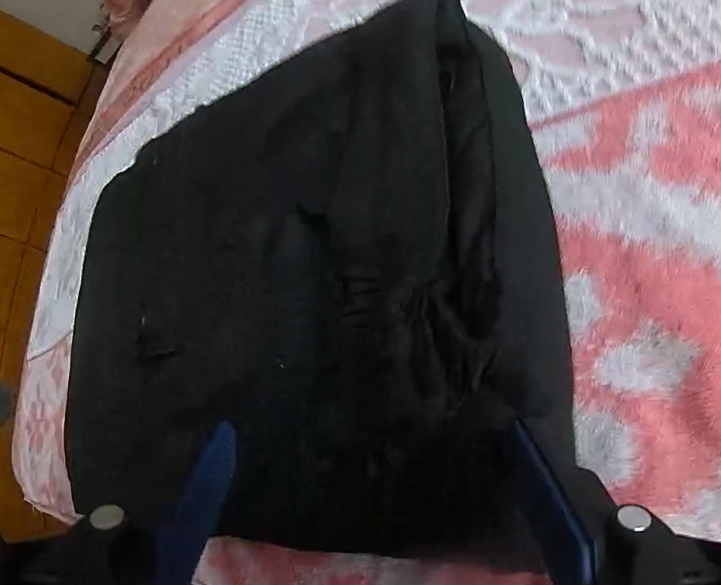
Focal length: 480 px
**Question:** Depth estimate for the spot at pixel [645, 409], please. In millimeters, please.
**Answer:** Approximately 137 mm.

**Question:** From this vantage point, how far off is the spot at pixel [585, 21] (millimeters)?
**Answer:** Approximately 196 mm.

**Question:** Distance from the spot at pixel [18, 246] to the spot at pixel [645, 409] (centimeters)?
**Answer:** Approximately 208 cm.

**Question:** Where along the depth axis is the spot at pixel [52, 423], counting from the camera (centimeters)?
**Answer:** Approximately 51 cm.

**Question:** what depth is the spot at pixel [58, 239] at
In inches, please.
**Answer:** Approximately 28 in.

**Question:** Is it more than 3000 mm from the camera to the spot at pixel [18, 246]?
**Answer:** No.

